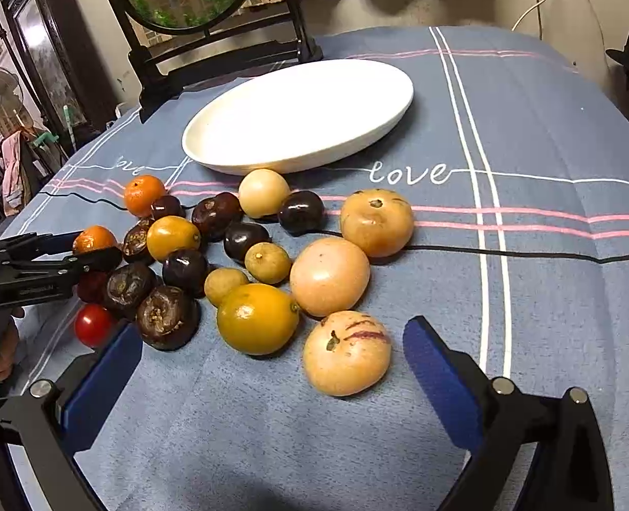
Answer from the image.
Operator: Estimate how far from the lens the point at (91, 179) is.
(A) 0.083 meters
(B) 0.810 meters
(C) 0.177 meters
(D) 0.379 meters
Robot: (D) 0.379 meters
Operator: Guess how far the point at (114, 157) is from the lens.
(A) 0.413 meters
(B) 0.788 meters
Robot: (A) 0.413 meters
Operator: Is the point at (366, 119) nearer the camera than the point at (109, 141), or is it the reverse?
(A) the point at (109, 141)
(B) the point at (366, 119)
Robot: (B) the point at (366, 119)
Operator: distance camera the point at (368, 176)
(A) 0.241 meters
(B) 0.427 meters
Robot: (A) 0.241 meters
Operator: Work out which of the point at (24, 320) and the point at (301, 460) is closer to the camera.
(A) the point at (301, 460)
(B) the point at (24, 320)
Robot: (A) the point at (301, 460)
